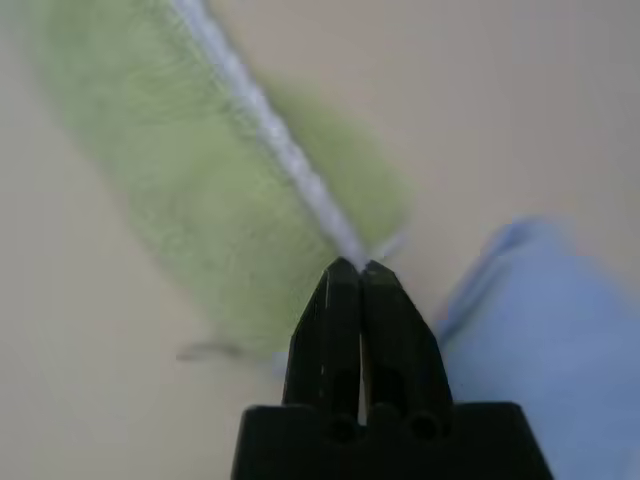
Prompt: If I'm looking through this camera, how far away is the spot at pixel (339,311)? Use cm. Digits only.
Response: 9.2

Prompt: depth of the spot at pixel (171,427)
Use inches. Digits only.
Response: 7.0

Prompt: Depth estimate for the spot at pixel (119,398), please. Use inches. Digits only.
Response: 6.8

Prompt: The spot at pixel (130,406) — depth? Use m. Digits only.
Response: 0.173

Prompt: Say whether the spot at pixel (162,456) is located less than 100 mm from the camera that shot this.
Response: no

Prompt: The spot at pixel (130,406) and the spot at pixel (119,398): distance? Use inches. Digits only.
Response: 0.2

